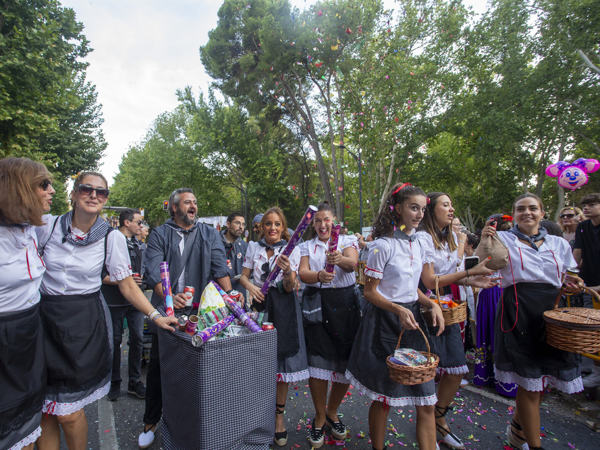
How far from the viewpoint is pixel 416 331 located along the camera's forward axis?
252 cm

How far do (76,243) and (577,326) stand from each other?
342cm

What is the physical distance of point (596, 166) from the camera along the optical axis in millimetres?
7942

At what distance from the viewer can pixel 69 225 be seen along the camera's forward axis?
234 centimetres

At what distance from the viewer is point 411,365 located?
215 centimetres

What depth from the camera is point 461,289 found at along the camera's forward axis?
427 centimetres

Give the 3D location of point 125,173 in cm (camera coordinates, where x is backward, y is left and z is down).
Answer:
(-3951, 2033, -597)

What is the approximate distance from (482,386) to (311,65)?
16.6 m

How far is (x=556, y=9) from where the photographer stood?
14.5 meters

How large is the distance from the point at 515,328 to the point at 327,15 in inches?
678

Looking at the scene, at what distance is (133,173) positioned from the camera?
30.3 m

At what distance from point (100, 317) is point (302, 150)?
2425 cm

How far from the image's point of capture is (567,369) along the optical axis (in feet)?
8.71

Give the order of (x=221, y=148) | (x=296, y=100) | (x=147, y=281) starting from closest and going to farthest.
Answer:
(x=147, y=281) → (x=296, y=100) → (x=221, y=148)

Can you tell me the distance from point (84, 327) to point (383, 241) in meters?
2.13

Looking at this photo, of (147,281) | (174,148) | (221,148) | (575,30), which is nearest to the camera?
(147,281)

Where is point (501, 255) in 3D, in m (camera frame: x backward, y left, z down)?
(-2.68, -1.55, 0.23)

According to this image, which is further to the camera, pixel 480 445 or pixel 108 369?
pixel 480 445

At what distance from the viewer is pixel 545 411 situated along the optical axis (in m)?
3.62

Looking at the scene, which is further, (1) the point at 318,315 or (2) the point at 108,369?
(1) the point at 318,315

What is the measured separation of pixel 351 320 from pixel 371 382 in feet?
2.10

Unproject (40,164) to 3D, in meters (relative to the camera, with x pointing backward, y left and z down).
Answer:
(-2.07, 1.59, -0.37)

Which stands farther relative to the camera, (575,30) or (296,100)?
(296,100)
